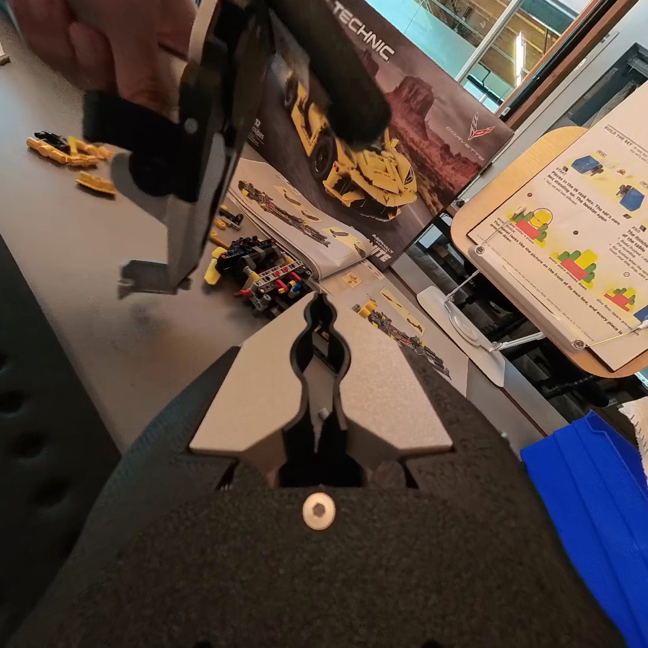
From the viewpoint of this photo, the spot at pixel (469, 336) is 54 centimeters away.
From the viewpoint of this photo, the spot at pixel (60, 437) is 12 centimeters away.
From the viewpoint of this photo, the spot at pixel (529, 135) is 287 centimeters away.
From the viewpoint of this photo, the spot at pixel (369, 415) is 7 centimeters away.
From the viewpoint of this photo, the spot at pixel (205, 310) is 23 centimeters away.
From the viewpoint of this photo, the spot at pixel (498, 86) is 333 centimeters away.
